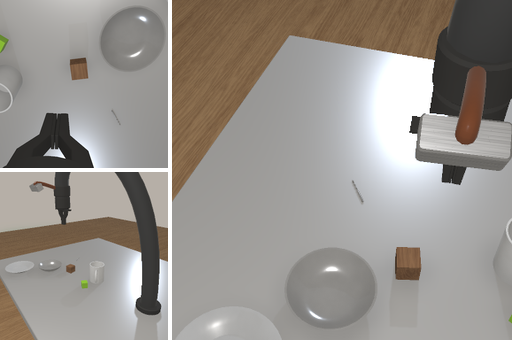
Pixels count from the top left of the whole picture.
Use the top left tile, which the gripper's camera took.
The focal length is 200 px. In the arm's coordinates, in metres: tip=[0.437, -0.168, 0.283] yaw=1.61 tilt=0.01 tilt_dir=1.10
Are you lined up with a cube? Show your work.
Cube: pixel (78, 68)
Spot straight below the gripper: (65, 43)
Offset right in the picture ≈ 0.029 m
Offset up in the picture ≈ -0.042 m
Picture right, in the arm's axes = (cos(yaw), sin(yaw)) = (cos(1.61), sin(1.61)) = (-0.039, 0.999)
Picture up, in the arm's axes = (-sin(yaw), cos(yaw)) = (-0.999, -0.039)
Move = offset right × picture right + offset up × picture up = 0.029 × (-0.039, 0.999) + (-0.042) × (-0.999, -0.039) = (0.041, 0.031) m
New position = tip + move = (0.437, -0.168) + (0.041, 0.031) = (0.478, -0.137) m
Distance to move = √(0.041² + 0.031²) = 0.051 m
Lined up (within 0.02 m)? 0.051 ≥ 0.02, so no
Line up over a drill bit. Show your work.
Drill bit: pixel (115, 117)
Spot straight below the gripper: (65, 43)
Offset right in the picture ≈ 0.129 m
Offset up in the picture ≈ -0.180 m
Picture right, in the arm's axes = (cos(yaw), sin(yaw)) = (cos(1.61), sin(1.61)) = (-0.039, 0.999)
Picture up, in the arm's axes = (-sin(yaw), cos(yaw)) = (-0.999, -0.039)
Move = offset right × picture right + offset up × picture up = 0.129 × (-0.039, 0.999) + (-0.180) × (-0.999, -0.039) = (0.175, 0.136) m
New position = tip + move = (0.437, -0.168) + (0.175, 0.136) = (0.612, -0.032) m
Distance to move = √(0.175² + 0.136²) = 0.222 m
Lined up before moving (within 0.02 m)? 0.222 ≥ 0.02, so no
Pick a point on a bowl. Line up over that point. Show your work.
Bowl: pixel (132, 38)
Spot straight below the gripper: (65, 43)
Offset right in the picture ≈ 0.138 m
Offset up in the picture ≈ 0.017 m
Picture right, in the arm's axes = (cos(yaw), sin(yaw)) = (cos(1.61), sin(1.61)) = (-0.039, 0.999)
Picture up, in the arm's axes = (-sin(yaw), cos(yaw)) = (-0.999, -0.039)
Move = offset right × picture right + offset up × picture up = 0.138 × (-0.039, 0.999) + 0.017 × (-0.999, -0.039) = (-0.022, 0.137) m
New position = tip + move = (0.437, -0.168) + (-0.022, 0.137) = (0.415, -0.031) m
Distance to move = √((-0.022)² + 0.137²) = 0.139 m
Lined up before moving (within 0.02 m)? 0.139 ≥ 0.02, so no
